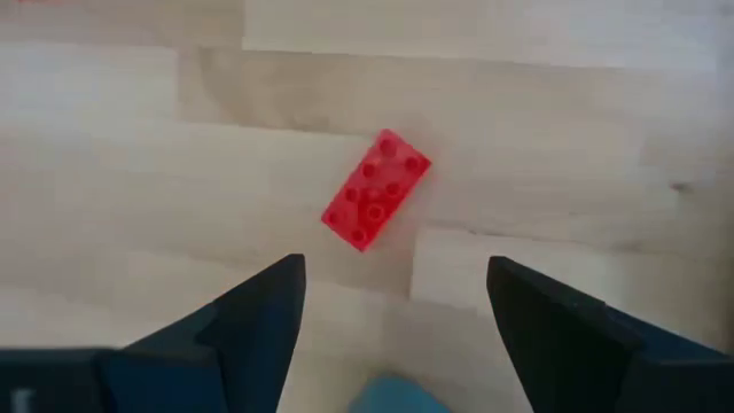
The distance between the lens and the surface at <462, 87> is 8 inches.
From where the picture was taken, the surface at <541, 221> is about 8 inches away.
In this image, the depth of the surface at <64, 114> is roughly 11 inches.
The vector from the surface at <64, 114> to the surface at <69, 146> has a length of 1 inch.
